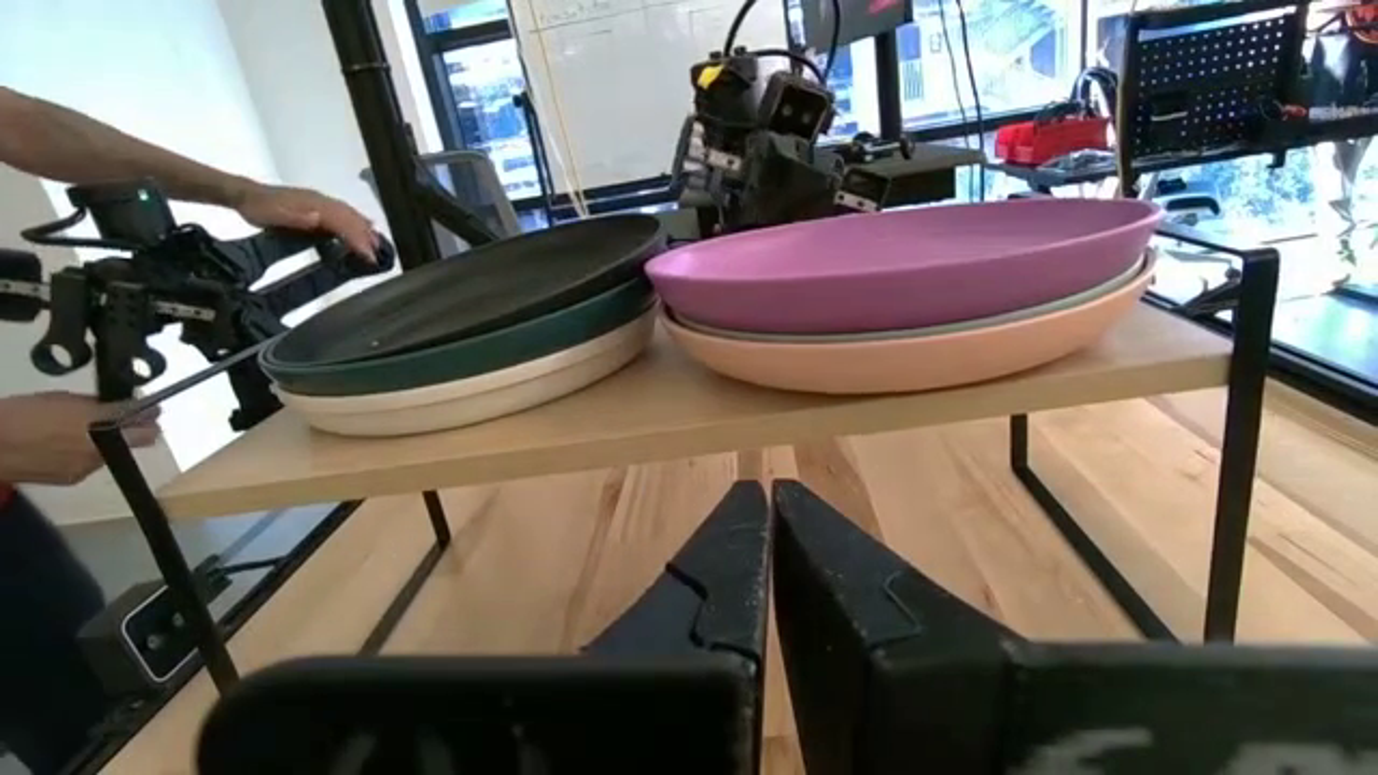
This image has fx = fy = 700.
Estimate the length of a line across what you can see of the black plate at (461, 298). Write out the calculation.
Real span ≈ 19.1 cm
Edge pixels: (272, 360), (662, 230)
Apparent span = √((662 - 272)² + (360 - 230)²) = 411 px
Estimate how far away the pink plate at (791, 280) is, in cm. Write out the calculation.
Real span ≈ 16.1 cm
Edge pixels: (662, 296), (1146, 242)
Apparent span = √((1146 - 662)² + (296 - 242)²) = 487 px
Depth = focal length · real span / apparent span = 700 · 16.1 / 487 = 23.1 cm
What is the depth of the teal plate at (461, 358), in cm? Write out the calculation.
Real span ≈ 15.7 cm
Edge pixels: (270, 376), (639, 314)
Apparent span = √((639 - 270)² + (376 - 314)²) = 374 px
Depth = focal length · real span / apparent span = 700 · 15.7 / 374 = 29.4 cm
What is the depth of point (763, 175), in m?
0.543
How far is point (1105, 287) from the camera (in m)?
0.223
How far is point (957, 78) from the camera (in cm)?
330.1
